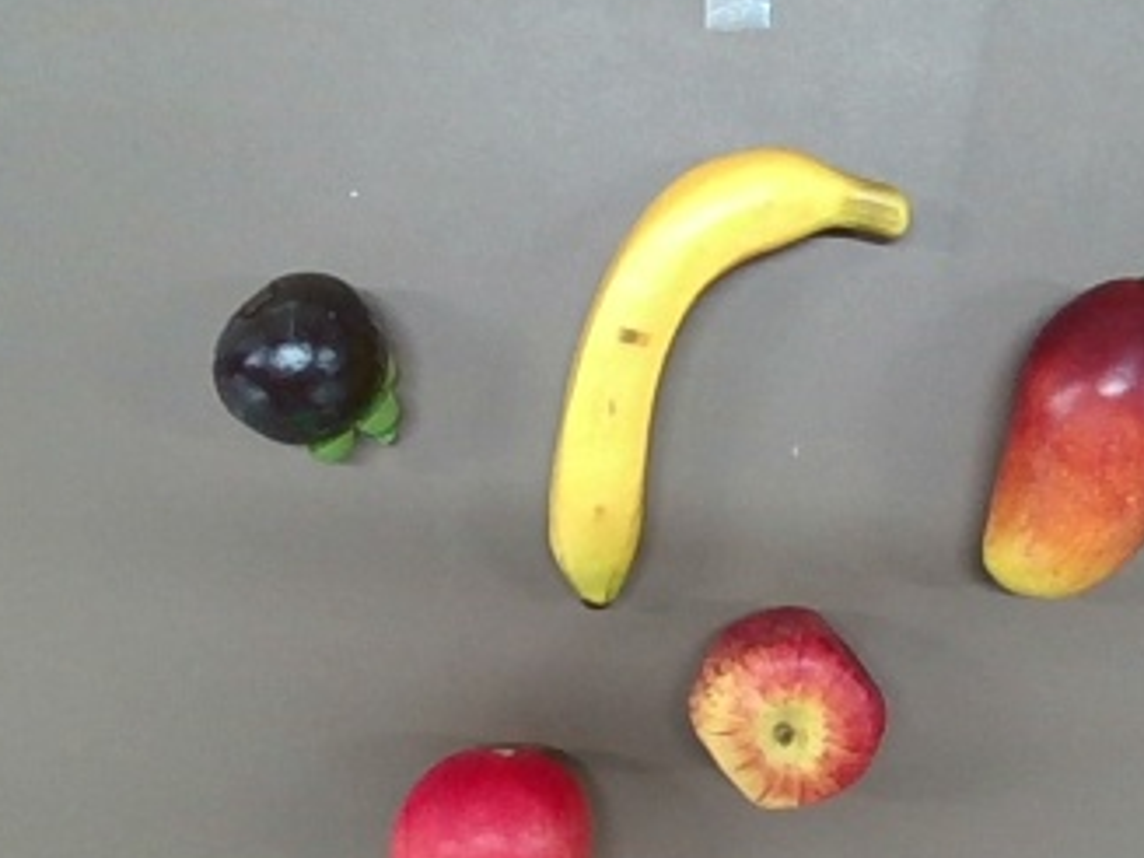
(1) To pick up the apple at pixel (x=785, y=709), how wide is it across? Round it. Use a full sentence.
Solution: The real width of the apple at pixel (x=785, y=709) is roughly 6 cm.
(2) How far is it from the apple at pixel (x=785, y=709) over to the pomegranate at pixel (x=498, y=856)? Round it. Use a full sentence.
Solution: The Euclidean distance from the apple at pixel (x=785, y=709) to the pomegranate at pixel (x=498, y=856) measures 12 cm.
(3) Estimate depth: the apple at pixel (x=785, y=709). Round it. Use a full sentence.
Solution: From the lens, the apple at pixel (x=785, y=709) is about 48 cm away.
